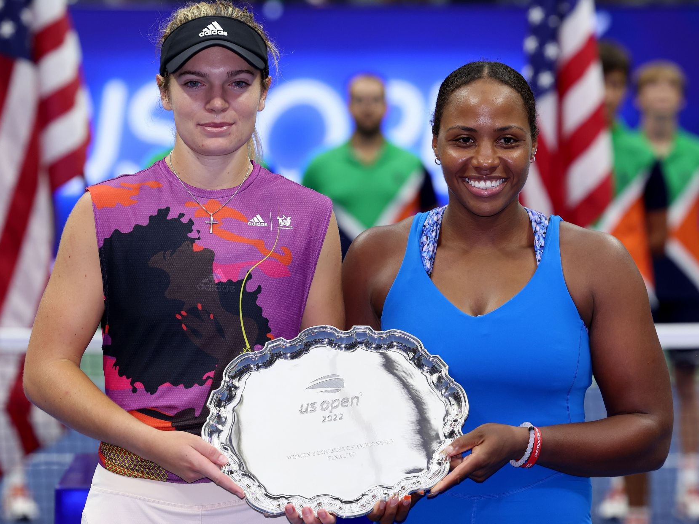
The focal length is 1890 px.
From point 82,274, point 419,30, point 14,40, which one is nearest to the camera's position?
point 82,274

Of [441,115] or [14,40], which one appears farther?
[14,40]

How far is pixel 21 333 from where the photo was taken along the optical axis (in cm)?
914

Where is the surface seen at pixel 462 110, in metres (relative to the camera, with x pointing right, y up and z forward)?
(0.26, 0.35, 4.36)

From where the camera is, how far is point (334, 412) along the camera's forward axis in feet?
13.6

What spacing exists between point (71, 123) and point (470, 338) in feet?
23.2

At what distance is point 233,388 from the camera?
158 inches

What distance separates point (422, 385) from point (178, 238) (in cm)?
64

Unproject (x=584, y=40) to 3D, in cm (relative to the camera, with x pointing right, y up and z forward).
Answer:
(138, 131, 1114)

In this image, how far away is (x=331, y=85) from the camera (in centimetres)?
2113

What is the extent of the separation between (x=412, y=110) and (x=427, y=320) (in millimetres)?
16445

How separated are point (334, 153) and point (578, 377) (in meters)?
8.46

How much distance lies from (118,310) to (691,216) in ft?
29.2

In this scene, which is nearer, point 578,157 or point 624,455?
point 624,455

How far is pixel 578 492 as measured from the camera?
175 inches

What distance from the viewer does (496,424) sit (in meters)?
4.05

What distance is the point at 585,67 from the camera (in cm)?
1108

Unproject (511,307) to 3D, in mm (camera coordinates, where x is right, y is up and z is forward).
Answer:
(371, -103, 4320)

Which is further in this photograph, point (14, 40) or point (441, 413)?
point (14, 40)

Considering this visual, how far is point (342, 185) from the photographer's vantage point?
1256 cm

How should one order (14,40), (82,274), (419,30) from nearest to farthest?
(82,274) < (14,40) < (419,30)

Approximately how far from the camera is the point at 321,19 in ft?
71.5

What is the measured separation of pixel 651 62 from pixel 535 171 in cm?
1183
